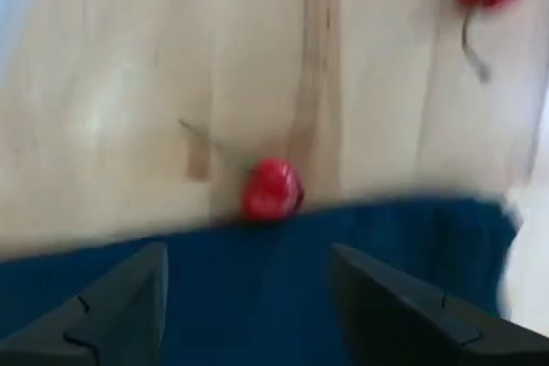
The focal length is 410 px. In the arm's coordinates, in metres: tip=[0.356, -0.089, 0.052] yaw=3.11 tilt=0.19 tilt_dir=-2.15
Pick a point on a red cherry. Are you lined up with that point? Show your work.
Red cherry: pixel (273, 199)
Going straight down, the gripper lands at: (230, 207)
Error right in the image ≈ 0.016 m
Error up in the image ≈ 0.006 m
Image right, in the arm's axes = (cos(yaw), sin(yaw)) = (cos(3.11), sin(3.11)) = (-1.000, 0.032)
Image up, in the arm's axes = (-sin(yaw), cos(yaw)) = (-0.032, -1.000)
Move = error right · image right + error up · image up = 0.016 · (-1.000, 0.032) + 0.006 · (-0.032, -1.000) = (-0.016, -0.005) m
Goal = tip + move = (0.356, -0.089) + (-0.016, -0.005) = (0.340, -0.094) m
Distance to move = √((-0.016)² + (-0.005)²) = 0.017 m
Lined up (within 0.02 m)? 0.017 < 0.02, so yes
